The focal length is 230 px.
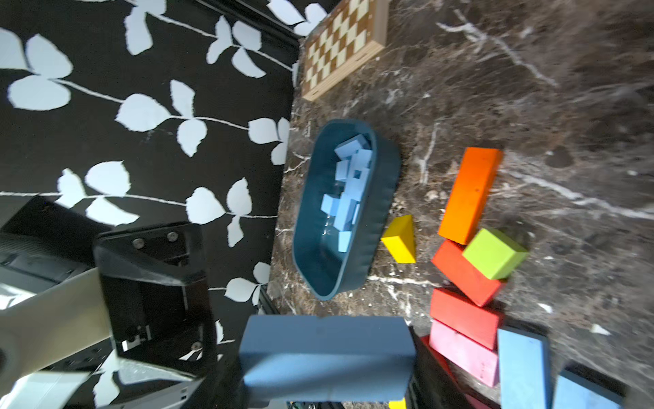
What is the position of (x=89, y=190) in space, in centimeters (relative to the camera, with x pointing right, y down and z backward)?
(-53.8, -4.3, -52.5)

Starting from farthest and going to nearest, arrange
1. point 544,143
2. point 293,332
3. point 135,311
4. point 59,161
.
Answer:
point 59,161, point 544,143, point 135,311, point 293,332

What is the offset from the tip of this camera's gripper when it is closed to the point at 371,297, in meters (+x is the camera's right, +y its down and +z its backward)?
(0.071, 0.071, -0.247)

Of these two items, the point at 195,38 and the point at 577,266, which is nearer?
the point at 577,266

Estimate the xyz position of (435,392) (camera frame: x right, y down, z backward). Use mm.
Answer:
(33, 50, -67)

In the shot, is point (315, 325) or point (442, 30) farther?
point (442, 30)

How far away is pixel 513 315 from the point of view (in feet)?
0.656

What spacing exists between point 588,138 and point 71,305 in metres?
0.390

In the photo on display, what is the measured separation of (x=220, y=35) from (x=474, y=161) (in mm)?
692

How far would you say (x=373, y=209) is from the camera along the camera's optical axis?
299mm

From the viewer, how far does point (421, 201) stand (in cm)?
28.8

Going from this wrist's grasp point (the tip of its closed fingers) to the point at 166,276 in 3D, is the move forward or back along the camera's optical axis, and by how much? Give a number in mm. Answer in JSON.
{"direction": "forward", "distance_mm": 43}

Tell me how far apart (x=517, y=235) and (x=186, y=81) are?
2.394 feet

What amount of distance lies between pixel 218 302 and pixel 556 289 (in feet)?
2.486

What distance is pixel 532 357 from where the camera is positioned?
0.577 ft

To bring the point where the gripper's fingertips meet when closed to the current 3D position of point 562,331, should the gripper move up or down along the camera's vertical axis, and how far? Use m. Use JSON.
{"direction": "down", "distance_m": 0.035}

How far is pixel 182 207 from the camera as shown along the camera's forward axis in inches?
24.54

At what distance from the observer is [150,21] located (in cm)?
53.7

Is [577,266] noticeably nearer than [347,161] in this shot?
Yes

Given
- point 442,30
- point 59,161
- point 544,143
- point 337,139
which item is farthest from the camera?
point 59,161

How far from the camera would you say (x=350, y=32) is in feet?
1.315

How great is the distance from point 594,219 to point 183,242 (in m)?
0.311

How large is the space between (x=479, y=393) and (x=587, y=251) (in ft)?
0.490

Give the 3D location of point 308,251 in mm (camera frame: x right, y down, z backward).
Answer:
(-30, 75, -442)

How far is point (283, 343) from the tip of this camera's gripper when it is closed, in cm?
2.2

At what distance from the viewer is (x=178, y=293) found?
0.196 meters

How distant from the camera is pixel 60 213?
0.662 ft
